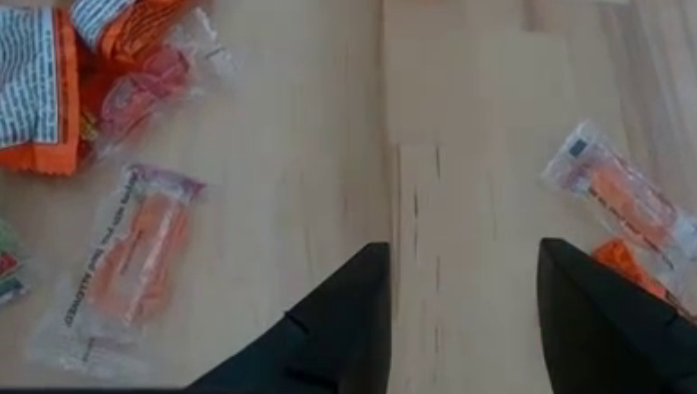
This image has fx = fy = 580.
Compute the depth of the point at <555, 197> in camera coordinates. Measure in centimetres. 24.3
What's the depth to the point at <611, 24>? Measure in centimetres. 28.6
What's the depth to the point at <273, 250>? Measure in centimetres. 21.8
